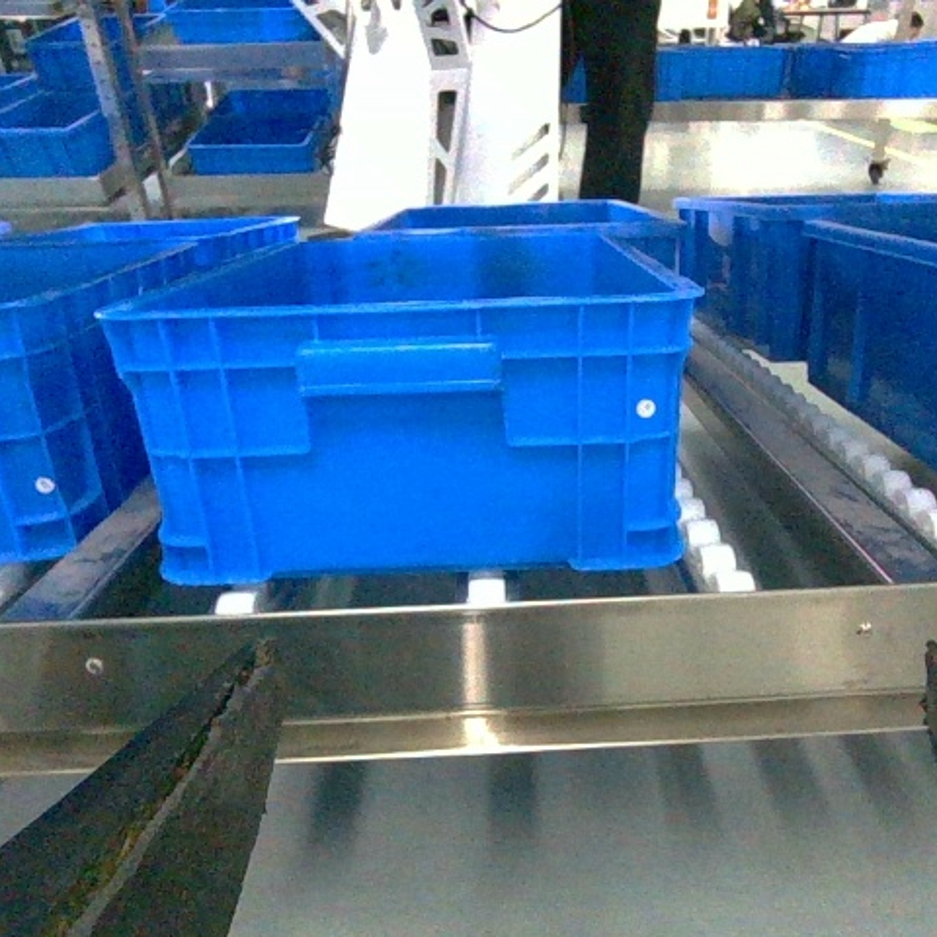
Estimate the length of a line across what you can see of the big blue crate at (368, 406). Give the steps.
Real span ≈ 29.7 cm
Opposite edges: (139, 415), (677, 396)
Span in pixels = √((677 - 139)² + (415 - 396)²) = 538 px
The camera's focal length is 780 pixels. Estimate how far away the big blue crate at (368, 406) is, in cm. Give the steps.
Distance = focal length × real span / span in pixels = 780 × 29.7 / 538 = 43.1 cm
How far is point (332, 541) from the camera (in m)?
0.46
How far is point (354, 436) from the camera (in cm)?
43.3
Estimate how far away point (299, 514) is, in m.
0.45
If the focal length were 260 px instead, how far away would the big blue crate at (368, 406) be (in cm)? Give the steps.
Distance = focal length × real span / span in pixels = 260 × 29.7 / 538 = 14.4 cm
